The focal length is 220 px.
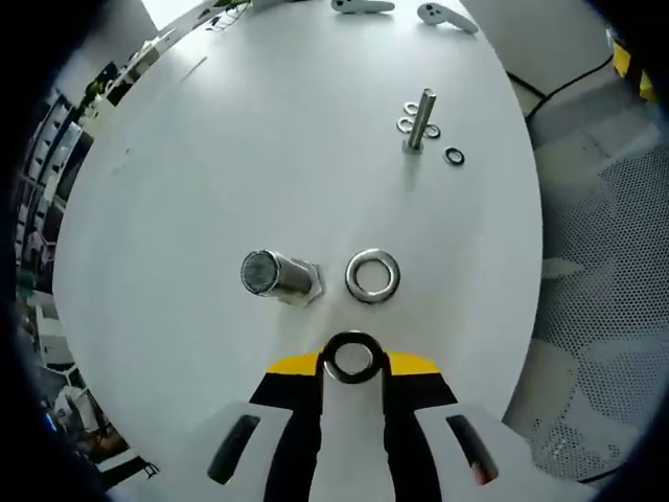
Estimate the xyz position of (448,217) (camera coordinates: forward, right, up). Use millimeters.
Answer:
(159, 78, 30)

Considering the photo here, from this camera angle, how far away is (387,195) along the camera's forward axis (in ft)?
0.536

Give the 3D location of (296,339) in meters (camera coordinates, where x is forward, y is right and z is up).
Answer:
(0.147, -0.037, -0.060)

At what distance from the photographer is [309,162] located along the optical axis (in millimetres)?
172

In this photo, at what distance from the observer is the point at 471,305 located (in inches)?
5.74

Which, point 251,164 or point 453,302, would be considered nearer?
point 453,302

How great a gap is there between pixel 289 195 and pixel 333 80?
0.158m

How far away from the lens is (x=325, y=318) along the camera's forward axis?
0.149 meters

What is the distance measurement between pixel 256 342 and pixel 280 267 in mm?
97

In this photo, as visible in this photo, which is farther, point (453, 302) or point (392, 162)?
point (392, 162)

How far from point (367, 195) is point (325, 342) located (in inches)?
4.42

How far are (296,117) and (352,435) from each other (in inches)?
11.28

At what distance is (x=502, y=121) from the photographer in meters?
0.177

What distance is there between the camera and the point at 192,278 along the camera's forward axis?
0.159 meters

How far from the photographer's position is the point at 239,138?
0.184m

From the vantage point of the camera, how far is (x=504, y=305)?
144 millimetres

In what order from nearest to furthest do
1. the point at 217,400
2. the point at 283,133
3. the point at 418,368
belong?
the point at 418,368
the point at 217,400
the point at 283,133

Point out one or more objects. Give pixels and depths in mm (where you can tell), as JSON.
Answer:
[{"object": "white table", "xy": [210, 158], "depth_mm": 182}, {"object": "thick threaded stud", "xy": [277, 276], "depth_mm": 82}, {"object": "thin upright bolt", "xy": [421, 117], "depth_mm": 127}, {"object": "dark steel washer", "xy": [353, 357]}]
